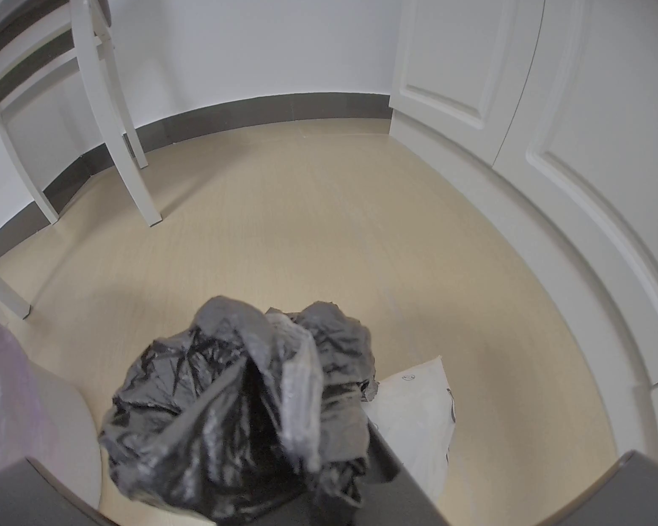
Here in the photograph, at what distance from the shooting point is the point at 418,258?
0.280 meters

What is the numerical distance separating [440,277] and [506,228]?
192mm

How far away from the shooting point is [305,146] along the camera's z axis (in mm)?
526

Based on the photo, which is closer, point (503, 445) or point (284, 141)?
point (503, 445)

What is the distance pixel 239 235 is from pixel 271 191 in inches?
4.68

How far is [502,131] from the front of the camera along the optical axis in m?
0.267

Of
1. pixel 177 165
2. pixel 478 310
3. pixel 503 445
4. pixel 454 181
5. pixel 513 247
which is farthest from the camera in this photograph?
pixel 177 165

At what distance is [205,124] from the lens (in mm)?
614

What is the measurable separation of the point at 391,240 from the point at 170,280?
11.76 inches

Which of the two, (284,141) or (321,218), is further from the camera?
(284,141)

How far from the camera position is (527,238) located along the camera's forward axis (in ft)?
0.906

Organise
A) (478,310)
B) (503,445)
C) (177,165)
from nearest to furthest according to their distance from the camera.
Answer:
(503,445), (478,310), (177,165)

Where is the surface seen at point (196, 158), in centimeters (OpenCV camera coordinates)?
(-34.7, -28.3, 50.1)

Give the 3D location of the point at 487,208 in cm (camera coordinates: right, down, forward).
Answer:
(29.2, -10.8, 35.1)

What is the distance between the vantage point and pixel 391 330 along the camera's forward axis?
212mm

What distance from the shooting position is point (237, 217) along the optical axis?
0.325m

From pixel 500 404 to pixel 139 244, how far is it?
20.69 inches

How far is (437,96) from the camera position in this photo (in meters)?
0.378

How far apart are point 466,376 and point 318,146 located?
566 mm

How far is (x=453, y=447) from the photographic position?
0.134 m

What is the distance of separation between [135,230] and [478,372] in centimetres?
54.1

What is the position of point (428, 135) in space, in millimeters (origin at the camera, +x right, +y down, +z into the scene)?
(232, -304, 459)

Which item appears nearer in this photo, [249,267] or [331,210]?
[249,267]
